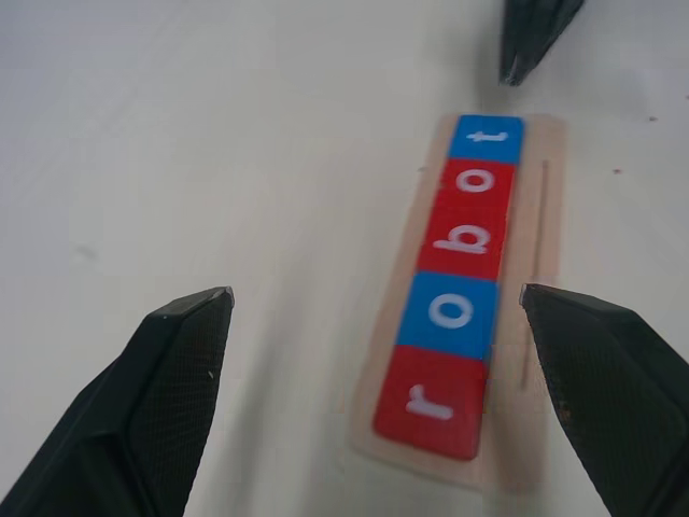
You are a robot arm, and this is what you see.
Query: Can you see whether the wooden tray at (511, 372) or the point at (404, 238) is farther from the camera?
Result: The point at (404, 238), by depth.
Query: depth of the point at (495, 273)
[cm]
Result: 13cm.
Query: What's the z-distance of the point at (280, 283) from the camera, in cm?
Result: Roughly 16cm.
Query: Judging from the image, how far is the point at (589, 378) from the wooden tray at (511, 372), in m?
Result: I'd say 0.05m.
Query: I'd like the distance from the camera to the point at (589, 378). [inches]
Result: It's roughly 3in from the lens.
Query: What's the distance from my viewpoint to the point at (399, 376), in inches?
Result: Its depth is about 5in.
